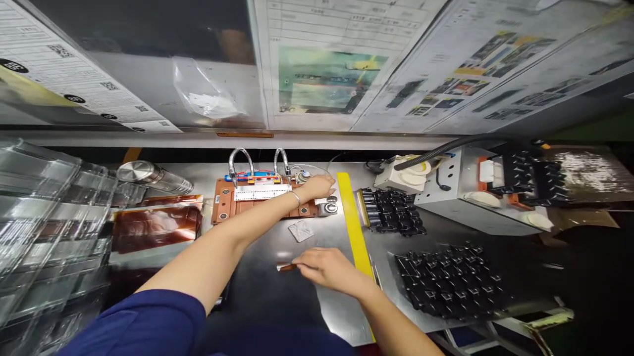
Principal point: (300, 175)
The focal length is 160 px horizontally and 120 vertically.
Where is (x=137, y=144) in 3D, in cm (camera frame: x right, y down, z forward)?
(-56.1, -14.2, 53.7)

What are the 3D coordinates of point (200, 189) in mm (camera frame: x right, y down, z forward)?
(-365, 69, 568)

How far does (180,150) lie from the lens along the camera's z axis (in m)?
1.51

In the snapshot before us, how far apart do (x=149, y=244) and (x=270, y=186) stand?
0.42 meters

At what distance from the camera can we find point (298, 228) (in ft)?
1.64

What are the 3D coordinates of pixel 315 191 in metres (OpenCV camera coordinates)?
(0.040, 0.057, 0.406)

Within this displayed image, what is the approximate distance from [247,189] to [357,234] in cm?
42.7

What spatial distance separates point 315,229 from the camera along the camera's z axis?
0.53m

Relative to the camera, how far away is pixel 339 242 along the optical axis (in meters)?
0.52

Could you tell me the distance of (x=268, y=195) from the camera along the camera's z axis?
46.3 cm

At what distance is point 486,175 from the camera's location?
1.559 feet

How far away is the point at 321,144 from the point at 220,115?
372 mm

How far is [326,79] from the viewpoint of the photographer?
0.848 ft

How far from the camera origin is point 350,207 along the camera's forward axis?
584 millimetres

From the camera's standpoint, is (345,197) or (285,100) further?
(345,197)

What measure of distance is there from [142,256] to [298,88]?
2.093 ft

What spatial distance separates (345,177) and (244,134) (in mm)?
430

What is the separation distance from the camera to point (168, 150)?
1482mm

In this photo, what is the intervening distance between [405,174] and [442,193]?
0.446 ft

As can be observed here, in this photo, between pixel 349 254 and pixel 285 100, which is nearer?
pixel 285 100
